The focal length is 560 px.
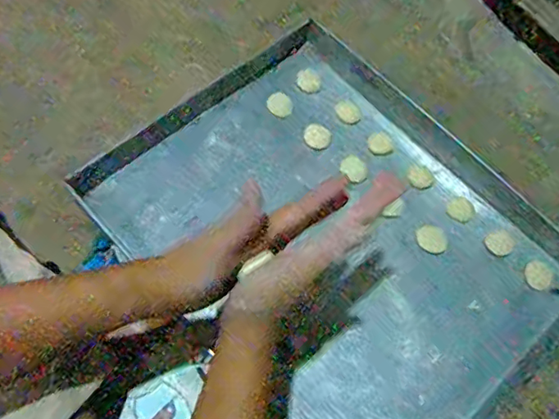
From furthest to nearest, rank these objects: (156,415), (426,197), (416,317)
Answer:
(426,197) → (416,317) → (156,415)

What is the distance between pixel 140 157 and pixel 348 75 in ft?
1.025

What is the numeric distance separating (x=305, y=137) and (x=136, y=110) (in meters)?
0.226

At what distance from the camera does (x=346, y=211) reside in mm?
725

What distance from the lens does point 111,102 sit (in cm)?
71.6

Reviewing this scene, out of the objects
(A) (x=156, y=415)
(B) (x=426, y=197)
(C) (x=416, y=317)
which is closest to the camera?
(A) (x=156, y=415)

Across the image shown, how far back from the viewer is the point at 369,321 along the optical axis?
0.670 meters

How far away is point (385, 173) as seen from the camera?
0.752m

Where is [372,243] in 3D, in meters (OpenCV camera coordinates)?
(0.116, 0.042, 0.705)

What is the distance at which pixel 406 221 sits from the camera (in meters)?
0.720

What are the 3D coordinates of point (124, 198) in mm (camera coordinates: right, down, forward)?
(-197, -15, 714)

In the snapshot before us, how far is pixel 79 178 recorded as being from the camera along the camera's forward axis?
27.28 inches

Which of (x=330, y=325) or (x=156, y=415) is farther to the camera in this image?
(x=330, y=325)

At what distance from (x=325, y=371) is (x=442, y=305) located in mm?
161

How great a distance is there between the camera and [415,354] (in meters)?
0.649

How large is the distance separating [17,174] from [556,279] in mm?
664

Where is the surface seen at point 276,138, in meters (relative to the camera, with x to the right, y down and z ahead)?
(-0.004, -0.097, 0.776)

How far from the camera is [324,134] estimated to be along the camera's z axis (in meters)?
0.777

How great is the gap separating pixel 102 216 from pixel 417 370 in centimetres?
42.6

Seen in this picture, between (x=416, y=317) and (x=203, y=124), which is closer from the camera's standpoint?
(x=416, y=317)

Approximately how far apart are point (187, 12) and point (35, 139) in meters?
0.271

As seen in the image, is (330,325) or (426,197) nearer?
(330,325)

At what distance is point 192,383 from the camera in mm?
604
